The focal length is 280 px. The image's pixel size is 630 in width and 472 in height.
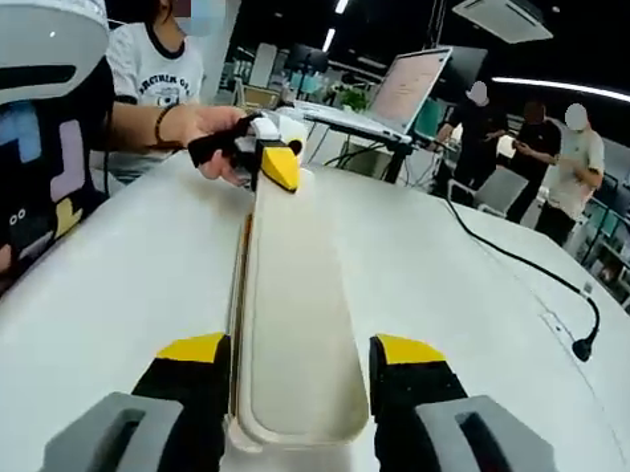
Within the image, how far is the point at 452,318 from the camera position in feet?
0.825

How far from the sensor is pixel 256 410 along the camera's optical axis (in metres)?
0.084

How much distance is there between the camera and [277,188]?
20.9cm

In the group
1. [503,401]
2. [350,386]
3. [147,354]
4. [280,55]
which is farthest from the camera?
[280,55]

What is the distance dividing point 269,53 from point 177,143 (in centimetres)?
577.5

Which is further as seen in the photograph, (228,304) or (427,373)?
(228,304)

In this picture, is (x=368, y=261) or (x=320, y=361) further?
(x=368, y=261)

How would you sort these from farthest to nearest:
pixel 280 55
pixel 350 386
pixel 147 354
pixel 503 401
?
pixel 280 55, pixel 503 401, pixel 147 354, pixel 350 386

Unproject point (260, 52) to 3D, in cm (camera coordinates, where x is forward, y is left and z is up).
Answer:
(472.9, 107.8, 372.4)

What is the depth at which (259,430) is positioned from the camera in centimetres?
7.9

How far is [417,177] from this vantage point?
1932 mm

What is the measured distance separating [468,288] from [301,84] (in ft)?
13.864

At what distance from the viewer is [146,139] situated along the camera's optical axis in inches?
13.69

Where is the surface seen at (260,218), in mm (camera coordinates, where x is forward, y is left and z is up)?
(172, 34, 11)

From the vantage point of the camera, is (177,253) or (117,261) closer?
(117,261)

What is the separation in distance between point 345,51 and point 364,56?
1.319 ft

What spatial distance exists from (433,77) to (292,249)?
57.7cm

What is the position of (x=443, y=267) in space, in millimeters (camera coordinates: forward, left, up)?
(348, -173, -44)

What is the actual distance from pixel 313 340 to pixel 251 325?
0.089 feet

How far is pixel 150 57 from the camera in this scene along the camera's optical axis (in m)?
0.520

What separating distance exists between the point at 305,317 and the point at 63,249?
0.218m

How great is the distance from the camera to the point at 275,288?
0.132 m

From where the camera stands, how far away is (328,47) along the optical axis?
479.0 centimetres
